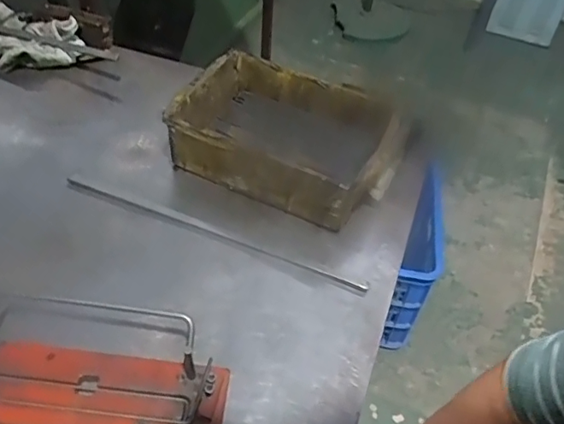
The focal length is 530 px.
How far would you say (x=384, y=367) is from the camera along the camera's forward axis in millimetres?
1253

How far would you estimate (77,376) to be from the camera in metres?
0.448

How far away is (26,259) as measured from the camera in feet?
1.739

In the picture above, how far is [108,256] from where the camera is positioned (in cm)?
54.0

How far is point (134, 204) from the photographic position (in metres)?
0.591

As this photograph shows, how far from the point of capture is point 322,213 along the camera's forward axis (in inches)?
23.17

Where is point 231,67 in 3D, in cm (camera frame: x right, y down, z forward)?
(-6.8, -19.3, 70.6)

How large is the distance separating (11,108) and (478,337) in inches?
44.00

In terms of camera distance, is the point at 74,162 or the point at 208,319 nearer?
the point at 208,319

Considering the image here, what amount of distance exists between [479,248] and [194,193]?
111.3cm

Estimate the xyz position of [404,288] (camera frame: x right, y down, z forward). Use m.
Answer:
(0.259, 0.162, 1.119)

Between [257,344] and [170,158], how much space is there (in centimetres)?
27.1

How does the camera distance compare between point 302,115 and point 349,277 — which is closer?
point 349,277

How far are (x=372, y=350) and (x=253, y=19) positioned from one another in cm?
188.1

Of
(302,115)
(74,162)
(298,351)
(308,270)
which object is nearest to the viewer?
(298,351)

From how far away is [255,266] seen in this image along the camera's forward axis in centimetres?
55.7

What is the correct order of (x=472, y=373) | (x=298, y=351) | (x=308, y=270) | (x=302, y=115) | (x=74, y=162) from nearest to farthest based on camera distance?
(x=298, y=351) < (x=308, y=270) < (x=74, y=162) < (x=302, y=115) < (x=472, y=373)

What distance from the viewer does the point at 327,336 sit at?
1.682 ft

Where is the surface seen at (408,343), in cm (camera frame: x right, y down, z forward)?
(31.0, 32.1, 129.4)

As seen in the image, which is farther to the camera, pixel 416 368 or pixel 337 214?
pixel 416 368

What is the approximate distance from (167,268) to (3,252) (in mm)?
165

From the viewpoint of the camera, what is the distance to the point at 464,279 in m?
1.397

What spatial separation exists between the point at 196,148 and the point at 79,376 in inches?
10.71
